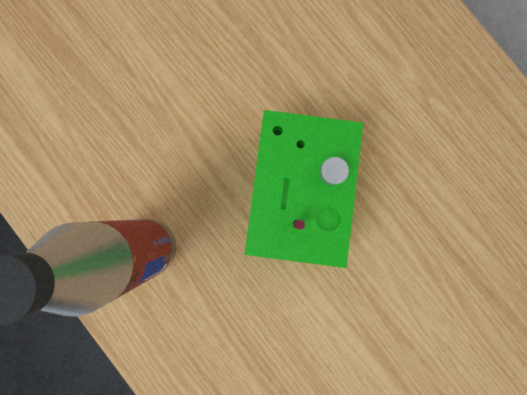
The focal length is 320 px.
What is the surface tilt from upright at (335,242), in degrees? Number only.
90

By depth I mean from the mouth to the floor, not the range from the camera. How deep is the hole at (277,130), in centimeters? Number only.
1.4

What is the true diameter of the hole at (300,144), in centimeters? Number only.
0.7

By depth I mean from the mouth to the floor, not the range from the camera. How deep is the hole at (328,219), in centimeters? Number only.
0.3

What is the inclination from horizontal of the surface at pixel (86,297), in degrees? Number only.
67

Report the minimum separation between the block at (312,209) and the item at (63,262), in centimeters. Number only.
7.2

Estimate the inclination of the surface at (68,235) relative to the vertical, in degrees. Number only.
23

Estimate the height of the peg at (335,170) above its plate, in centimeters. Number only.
1.1

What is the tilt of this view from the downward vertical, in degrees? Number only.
3

